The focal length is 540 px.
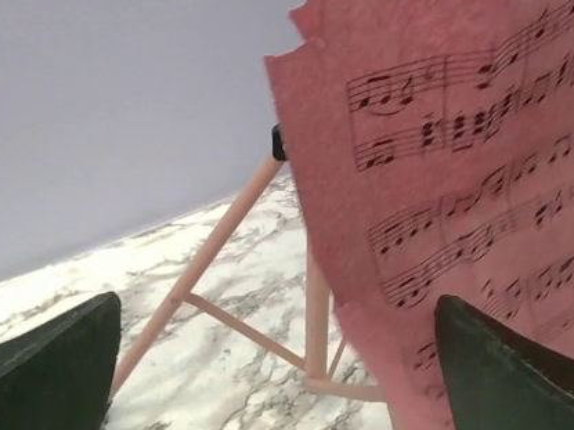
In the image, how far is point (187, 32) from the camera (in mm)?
761

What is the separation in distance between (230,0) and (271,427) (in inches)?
23.41

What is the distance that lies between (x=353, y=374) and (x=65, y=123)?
0.464 metres

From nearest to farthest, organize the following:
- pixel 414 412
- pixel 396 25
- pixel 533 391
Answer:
pixel 533 391 < pixel 396 25 < pixel 414 412

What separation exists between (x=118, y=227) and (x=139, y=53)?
9.51 inches

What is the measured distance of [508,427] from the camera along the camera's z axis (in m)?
0.095

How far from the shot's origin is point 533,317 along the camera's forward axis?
0.168 m

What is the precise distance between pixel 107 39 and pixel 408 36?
644 mm

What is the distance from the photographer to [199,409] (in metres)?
0.491

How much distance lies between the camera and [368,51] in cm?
12.5

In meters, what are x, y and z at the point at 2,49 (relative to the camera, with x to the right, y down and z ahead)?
(-0.317, -0.185, 0.617)

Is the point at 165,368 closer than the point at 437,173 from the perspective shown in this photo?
No

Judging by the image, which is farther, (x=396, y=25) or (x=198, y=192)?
(x=198, y=192)

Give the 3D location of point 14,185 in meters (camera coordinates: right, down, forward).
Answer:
(-0.332, -0.035, 0.668)

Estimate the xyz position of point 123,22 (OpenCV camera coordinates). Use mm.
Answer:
(-206, -242, 698)

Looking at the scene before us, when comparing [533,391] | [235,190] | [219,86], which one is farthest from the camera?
[235,190]

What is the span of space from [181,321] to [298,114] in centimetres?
51.5

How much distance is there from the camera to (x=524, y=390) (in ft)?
0.289

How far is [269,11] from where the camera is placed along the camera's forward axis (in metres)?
0.845

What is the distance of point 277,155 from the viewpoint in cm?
36.8

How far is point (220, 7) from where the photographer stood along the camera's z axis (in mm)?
786

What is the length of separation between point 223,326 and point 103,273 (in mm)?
199
